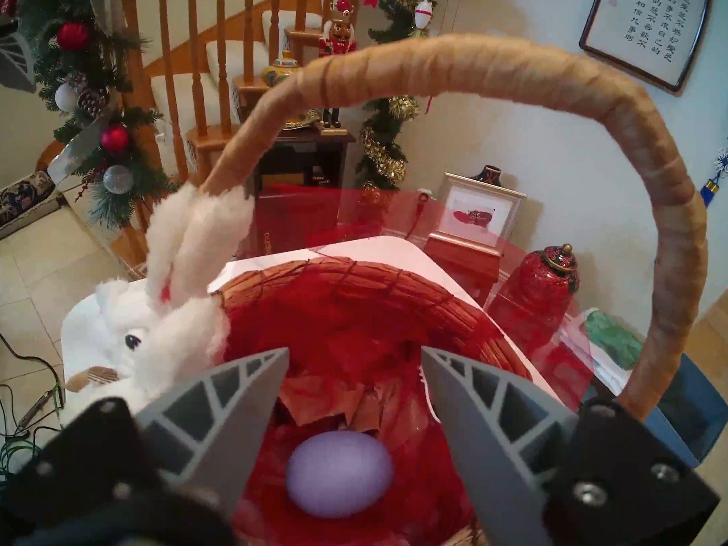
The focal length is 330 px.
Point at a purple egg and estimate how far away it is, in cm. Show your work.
Pixel: (339, 475)
Endpoints: (285, 480), (392, 468)
Span in the image = √((392 - 285)² + (480 - 468)²) = 108 px
Actual span ≈ 5.1 cm
Depth = focal length × actual span / span in the image = 330 × 5.1 / 108 = 15.6 cm
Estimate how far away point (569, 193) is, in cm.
118.8
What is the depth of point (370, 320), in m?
0.252
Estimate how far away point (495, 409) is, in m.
0.079
